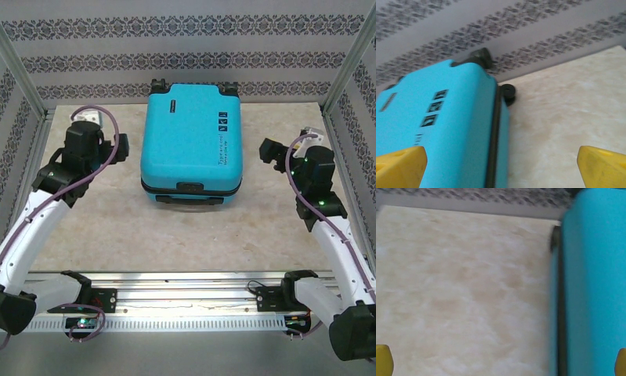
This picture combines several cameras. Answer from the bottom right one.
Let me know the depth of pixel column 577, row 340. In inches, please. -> Pixel column 577, row 340 sits about 10.1 inches away.
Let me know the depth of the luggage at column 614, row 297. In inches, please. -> The depth is 8.8 inches.
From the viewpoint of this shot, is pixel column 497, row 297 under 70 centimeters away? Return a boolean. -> true
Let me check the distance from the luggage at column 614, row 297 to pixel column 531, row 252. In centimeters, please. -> approx 30.9 centimeters
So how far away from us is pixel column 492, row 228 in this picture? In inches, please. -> Depth: 21.8 inches.
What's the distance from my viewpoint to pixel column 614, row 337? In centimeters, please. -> It's about 20.8 centimeters away.
